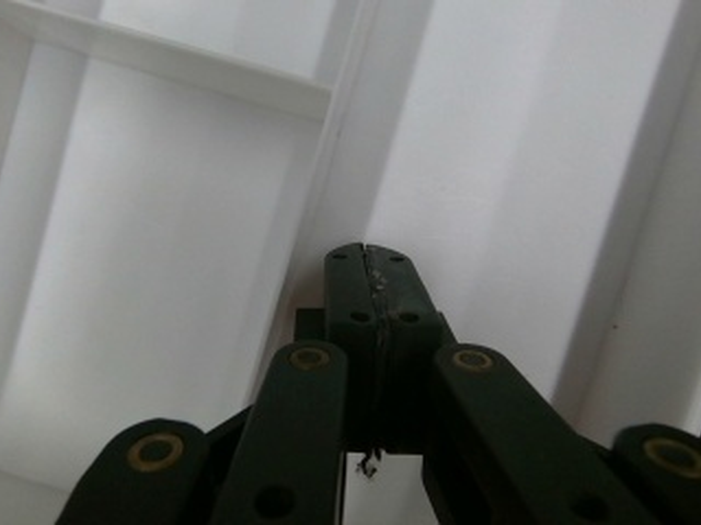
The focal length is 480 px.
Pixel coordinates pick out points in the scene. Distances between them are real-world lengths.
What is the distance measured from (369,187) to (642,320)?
6.6 centimetres

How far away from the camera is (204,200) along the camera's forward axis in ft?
0.36

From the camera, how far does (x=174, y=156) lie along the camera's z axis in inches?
4.32

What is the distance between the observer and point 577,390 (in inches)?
4.50

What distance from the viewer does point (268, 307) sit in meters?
0.11

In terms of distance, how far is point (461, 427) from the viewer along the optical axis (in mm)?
63

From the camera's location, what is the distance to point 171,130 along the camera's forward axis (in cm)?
10.9

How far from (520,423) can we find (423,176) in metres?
0.07

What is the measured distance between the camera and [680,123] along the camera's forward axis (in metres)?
0.11

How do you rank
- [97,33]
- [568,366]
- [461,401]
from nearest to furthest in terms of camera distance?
1. [461,401]
2. [97,33]
3. [568,366]

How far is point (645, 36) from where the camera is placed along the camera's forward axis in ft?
0.36

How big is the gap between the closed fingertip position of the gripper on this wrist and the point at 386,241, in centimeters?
1.4

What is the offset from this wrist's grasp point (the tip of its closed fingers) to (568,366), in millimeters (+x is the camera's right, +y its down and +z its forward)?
(48, 17, 0)

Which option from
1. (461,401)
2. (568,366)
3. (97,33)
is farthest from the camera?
(568,366)

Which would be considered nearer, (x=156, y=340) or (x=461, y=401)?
(x=461, y=401)

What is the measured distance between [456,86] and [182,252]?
0.245ft

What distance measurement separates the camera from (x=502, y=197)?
0.11m

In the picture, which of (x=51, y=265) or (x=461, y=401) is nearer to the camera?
(x=461, y=401)

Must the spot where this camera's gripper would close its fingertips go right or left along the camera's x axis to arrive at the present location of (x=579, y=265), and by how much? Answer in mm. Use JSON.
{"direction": "right", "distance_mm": 50}

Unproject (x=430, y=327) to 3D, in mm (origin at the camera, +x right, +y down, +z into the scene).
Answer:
(13, 10, 76)

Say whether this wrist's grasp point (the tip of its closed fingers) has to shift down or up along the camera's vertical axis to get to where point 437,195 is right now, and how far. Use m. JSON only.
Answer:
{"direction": "up", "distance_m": 0.023}

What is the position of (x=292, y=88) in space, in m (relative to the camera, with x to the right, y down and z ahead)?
(-0.012, -0.035, 0.096)

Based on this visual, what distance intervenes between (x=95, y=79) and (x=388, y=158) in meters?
0.07

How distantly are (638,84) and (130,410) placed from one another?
141mm

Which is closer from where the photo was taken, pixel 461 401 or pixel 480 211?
pixel 461 401

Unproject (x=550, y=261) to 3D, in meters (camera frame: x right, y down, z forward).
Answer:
(0.046, 0.000, 0.113)

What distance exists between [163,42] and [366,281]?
0.199ft
